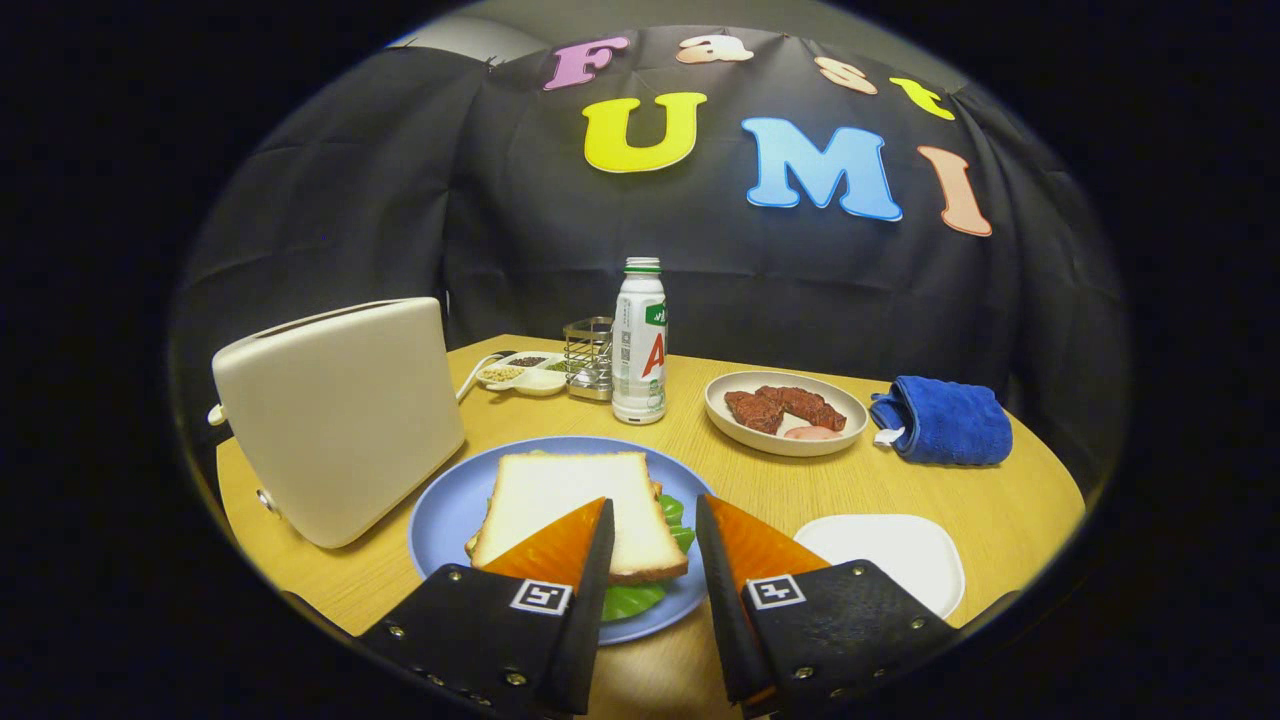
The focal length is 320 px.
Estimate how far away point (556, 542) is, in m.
0.098
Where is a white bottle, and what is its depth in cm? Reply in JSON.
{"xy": [642, 296], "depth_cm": 32.5}
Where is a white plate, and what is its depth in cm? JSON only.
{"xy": [740, 381], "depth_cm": 45.7}
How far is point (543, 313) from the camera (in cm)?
76.8
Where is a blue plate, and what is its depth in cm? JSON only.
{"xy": [446, 518], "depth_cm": 16.2}
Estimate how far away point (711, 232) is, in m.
0.622
